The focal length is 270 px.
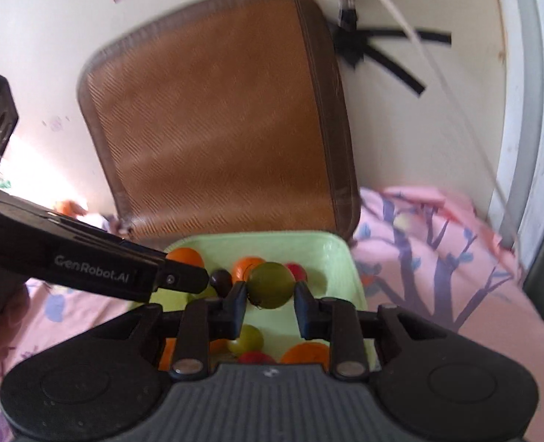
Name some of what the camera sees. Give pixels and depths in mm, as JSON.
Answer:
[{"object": "pink bedsheet", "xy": [460, 266], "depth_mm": 256}, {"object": "green tomato", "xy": [270, 285], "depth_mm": 135}]

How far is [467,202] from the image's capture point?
32.3cm

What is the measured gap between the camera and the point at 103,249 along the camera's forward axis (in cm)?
9.5

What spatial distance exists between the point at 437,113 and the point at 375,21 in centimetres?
14.8

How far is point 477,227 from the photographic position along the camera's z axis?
29.4 cm

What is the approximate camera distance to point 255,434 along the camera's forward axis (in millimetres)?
37

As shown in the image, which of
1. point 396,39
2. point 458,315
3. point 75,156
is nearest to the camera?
point 458,315

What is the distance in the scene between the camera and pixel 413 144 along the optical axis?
0.332 m

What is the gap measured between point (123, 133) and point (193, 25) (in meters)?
0.192

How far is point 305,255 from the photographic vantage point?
10.28 inches

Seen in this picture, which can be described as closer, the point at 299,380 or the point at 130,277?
the point at 299,380

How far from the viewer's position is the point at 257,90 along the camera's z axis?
307mm

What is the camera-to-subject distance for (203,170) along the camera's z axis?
1.205 feet

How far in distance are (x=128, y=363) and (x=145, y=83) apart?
373mm

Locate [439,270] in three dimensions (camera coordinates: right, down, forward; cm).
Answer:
(17.2, 5.1, 24.3)

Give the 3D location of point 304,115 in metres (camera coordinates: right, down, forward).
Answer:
(0.039, -0.127, 0.314)

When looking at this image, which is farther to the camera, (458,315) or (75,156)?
(75,156)

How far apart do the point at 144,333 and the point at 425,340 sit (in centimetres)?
7.8
